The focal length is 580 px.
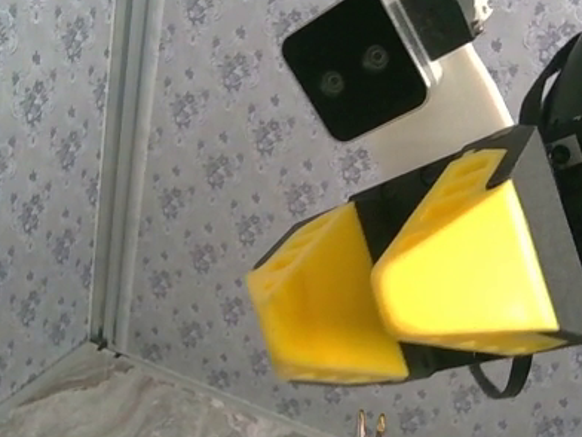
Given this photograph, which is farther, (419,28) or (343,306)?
(419,28)

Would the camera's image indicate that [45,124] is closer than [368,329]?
No

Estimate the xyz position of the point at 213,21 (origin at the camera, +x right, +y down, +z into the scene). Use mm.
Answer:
(-91, -233, 723)

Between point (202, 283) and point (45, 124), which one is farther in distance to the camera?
point (202, 283)

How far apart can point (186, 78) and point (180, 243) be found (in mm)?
226

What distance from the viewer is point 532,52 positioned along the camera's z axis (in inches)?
23.87

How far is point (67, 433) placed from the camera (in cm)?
70.3

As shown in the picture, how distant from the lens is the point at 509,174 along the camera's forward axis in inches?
4.98

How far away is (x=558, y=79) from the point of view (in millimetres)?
234

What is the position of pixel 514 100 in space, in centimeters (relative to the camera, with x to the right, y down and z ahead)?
(24.5, -13.0, 62.7)

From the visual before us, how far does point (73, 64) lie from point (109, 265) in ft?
0.970

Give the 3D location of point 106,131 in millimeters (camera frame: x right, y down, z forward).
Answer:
(-234, -110, 780)

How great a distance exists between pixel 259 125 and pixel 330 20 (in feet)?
1.825

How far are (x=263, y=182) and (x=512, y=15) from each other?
1.160ft

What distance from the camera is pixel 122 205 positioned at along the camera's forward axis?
2.717ft

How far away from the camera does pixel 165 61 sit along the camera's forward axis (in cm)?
75.9

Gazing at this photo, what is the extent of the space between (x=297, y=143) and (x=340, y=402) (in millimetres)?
375

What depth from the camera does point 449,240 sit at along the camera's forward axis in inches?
4.70

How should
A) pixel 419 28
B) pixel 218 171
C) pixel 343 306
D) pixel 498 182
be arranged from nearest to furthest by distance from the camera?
pixel 498 182
pixel 343 306
pixel 419 28
pixel 218 171

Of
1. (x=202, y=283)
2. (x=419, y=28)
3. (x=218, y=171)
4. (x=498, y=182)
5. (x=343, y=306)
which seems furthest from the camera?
(x=202, y=283)

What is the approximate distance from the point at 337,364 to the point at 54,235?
67.6 centimetres

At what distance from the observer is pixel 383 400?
31.42 inches

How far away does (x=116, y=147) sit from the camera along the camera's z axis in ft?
2.600
